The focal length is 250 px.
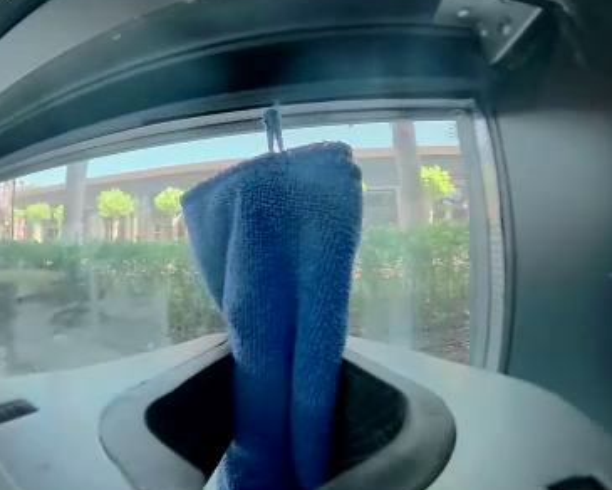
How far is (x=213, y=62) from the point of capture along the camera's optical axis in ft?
0.363

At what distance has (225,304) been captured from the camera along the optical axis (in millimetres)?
80

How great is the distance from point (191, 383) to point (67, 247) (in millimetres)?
270

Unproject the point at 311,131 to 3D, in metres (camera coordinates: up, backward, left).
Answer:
(0.079, -0.166, -0.004)

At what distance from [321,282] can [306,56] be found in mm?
113

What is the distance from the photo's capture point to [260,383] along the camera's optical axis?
75mm

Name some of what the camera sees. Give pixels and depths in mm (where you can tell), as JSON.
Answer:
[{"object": "glass", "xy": [66, 277]}, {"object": "blue cloth", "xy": [285, 328], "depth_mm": 76}]

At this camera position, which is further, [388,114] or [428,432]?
[388,114]

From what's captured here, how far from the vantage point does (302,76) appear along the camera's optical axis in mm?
116

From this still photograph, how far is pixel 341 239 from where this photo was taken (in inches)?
2.92

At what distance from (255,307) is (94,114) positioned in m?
0.175

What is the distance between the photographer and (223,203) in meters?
0.081

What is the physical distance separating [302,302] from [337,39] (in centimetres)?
12.4

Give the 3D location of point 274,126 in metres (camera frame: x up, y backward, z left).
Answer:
(0.047, -0.093, 0.012)

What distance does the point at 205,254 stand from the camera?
8.8cm

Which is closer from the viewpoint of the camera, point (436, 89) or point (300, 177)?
point (300, 177)

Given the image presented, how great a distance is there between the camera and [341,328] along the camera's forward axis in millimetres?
75

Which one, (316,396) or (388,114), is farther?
(388,114)
